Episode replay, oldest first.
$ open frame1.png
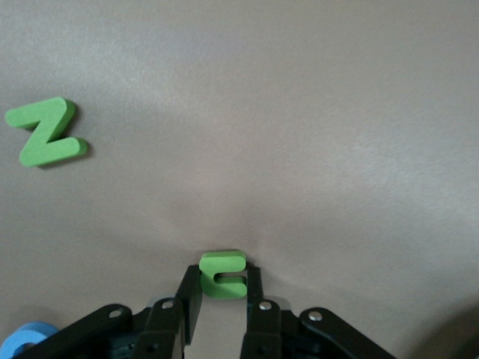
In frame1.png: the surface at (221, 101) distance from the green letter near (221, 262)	8.3 cm
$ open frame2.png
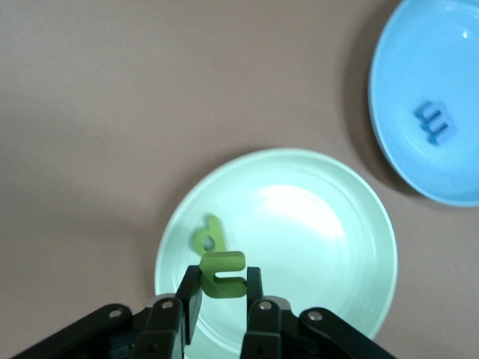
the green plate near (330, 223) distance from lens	25.5 cm
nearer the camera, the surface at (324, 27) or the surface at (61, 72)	The surface at (61, 72)
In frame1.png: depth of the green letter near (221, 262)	14.9 cm
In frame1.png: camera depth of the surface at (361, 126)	15.1 cm
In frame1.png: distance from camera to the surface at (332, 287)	16.1 cm
